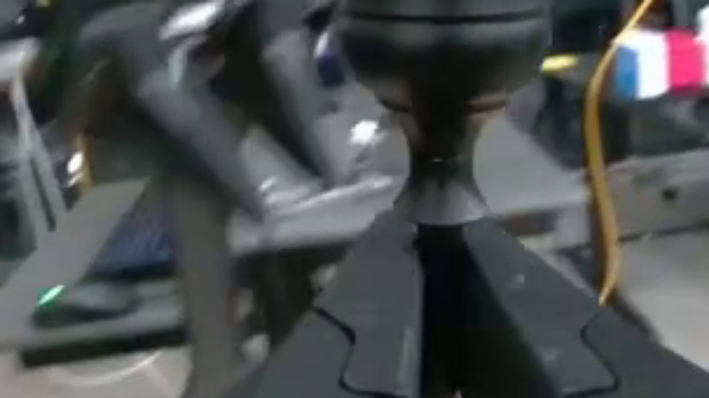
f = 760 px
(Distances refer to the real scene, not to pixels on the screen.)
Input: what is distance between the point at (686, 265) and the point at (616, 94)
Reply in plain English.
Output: The point at (616, 94) lies at a distance from the point at (686, 265) of about 89.9 centimetres.
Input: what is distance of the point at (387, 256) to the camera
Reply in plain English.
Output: Looking through the camera, the point at (387, 256) is about 9.0 centimetres away.
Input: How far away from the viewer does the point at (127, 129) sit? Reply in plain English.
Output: The camera is separated from the point at (127, 129) by 25.6 centimetres.
